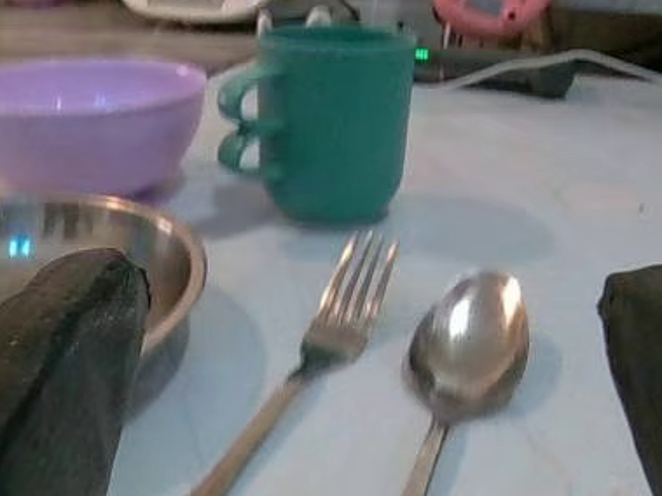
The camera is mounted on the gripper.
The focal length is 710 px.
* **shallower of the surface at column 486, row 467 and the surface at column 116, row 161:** The surface at column 486, row 467
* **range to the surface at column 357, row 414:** 23.6cm
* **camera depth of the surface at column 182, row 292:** 25.4cm
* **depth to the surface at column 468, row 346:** 24.2cm
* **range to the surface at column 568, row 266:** 34.1cm
